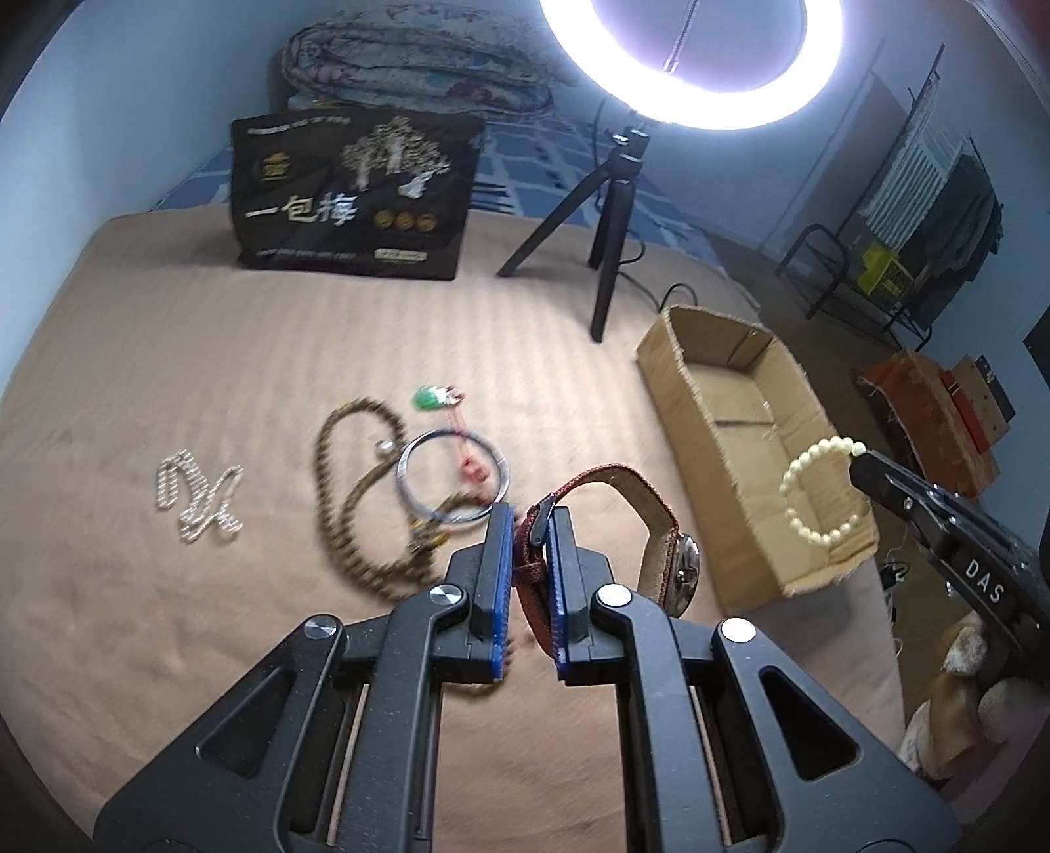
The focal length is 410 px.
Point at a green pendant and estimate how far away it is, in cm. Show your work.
Pixel: (430, 399)
Endpoints: (413, 398), (461, 398)
Size in pixels = 461 - 413 = 48 px
Real size ≈ 3.6 cm
Distance from the camera = focal length * real size / size in pixels = 410 * 3.6 / 48 = 30.8 cm
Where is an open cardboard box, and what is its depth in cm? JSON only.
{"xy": [663, 368], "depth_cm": 32.3}
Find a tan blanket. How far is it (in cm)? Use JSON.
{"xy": [197, 342], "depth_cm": 25.3}
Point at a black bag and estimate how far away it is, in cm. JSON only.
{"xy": [355, 197], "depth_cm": 30.6}
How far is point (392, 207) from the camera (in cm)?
31.7
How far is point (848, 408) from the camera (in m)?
1.159
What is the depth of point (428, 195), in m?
0.317
